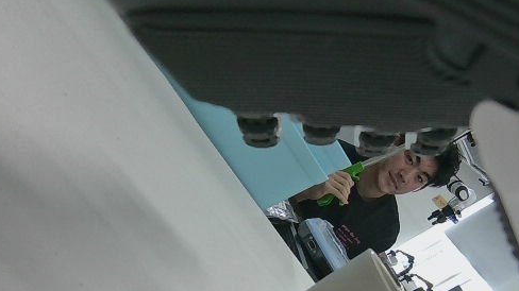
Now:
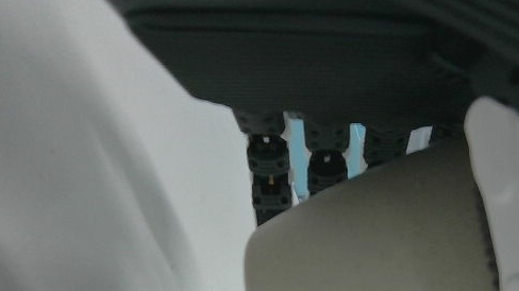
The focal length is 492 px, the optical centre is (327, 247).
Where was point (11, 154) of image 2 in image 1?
out of view
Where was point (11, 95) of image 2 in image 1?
[34, 251]
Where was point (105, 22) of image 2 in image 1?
[68, 138]
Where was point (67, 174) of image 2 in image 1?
out of view
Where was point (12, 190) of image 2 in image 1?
out of view
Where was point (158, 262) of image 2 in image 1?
out of view
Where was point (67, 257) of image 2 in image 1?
out of view
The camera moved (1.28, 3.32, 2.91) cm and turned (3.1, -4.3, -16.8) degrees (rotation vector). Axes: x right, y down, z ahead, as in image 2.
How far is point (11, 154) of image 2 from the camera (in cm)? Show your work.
Same point in image 1: out of view, so can't triangulate
Estimated depth ≈ 16.0 cm
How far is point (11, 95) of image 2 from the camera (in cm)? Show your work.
Same point in image 1: (34, 251)
Lens distortion: small
With the camera's turn undone = (34, 251) rotated by (-3.1, 4.3, 16.8) degrees = (89, 200)
Disparity in y = 200 - 95 = 105 px
Pixels from centre = 200 - 247 = -47 px
Depth = (focal length * move down - pixels from centre * move ahead) / disparity = (492 * 3.32 - (-47) * 2.91) / 105 = (1633.44 - (-136.77)) / 105 = 1770.21 / 105 = 16.9 cm
